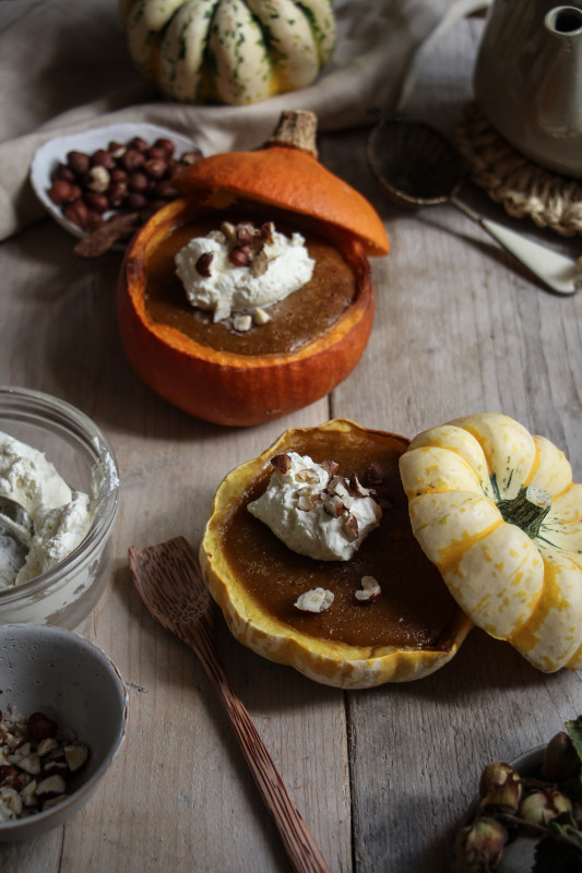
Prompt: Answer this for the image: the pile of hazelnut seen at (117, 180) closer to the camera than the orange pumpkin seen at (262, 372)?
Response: no

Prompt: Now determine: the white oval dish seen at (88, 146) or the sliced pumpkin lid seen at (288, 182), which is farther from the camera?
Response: the white oval dish

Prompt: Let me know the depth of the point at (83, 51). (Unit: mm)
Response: roughly 892 mm

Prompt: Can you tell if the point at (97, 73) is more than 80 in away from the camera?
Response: no

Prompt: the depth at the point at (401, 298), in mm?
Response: roughly 823 mm

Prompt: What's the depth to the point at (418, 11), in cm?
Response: roughly 88.6 cm

